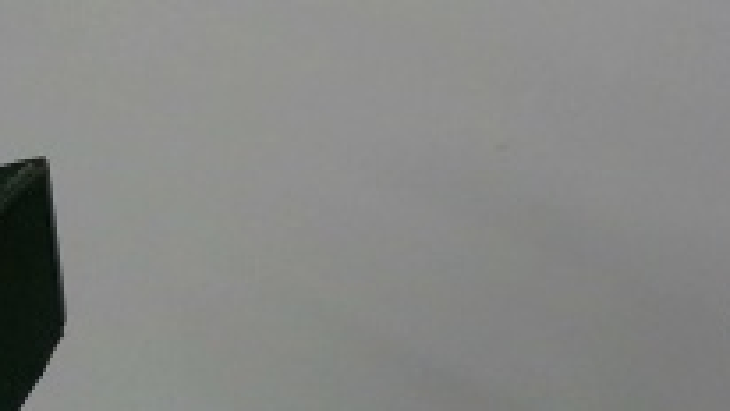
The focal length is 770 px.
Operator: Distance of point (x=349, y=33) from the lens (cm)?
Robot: 31.3
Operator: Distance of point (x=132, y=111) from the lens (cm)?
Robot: 28.5
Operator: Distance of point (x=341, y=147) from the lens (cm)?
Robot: 27.2
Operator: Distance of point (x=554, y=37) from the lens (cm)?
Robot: 30.9
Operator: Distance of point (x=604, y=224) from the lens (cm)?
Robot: 24.9
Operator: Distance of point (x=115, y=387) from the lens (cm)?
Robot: 21.5
